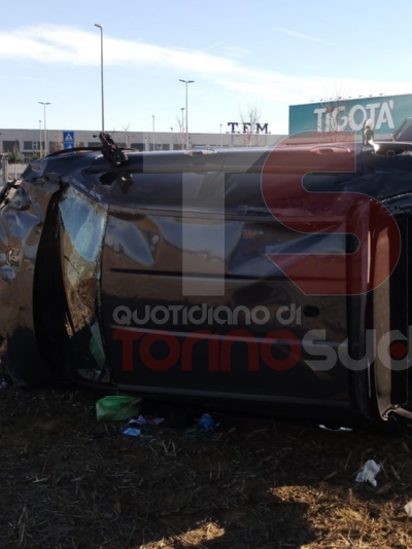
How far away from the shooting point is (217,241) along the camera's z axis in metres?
3.71

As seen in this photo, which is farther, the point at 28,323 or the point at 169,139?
the point at 169,139

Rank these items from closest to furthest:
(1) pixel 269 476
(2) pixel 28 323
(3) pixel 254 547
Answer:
(3) pixel 254 547, (1) pixel 269 476, (2) pixel 28 323

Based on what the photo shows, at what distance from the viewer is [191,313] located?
3.80 meters

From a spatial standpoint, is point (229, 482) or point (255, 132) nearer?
point (229, 482)

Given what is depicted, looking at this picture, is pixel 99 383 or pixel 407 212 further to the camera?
pixel 99 383

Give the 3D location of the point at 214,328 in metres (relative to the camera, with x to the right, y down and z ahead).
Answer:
(0.05, 0.27, 3.74)

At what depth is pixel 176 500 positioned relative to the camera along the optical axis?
351 cm

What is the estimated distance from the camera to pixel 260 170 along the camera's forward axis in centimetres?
380

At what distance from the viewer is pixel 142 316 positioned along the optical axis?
156 inches

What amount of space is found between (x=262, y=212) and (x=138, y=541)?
1585 millimetres

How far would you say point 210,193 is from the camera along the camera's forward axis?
3.83 m

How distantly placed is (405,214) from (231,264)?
0.88 metres

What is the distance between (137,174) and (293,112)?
1419 inches

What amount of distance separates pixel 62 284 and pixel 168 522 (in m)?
1.63

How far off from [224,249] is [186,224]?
26 cm

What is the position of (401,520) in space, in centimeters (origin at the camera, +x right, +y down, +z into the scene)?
(86, 109, 328)

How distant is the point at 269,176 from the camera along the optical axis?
12.3ft

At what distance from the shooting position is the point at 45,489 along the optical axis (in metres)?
3.64

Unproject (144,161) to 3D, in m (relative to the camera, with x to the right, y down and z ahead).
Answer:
(-0.34, -0.63, 4.20)

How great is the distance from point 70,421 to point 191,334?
3.52 ft

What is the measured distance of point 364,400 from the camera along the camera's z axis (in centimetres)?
339

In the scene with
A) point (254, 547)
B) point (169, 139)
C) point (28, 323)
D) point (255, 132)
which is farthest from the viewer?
point (169, 139)
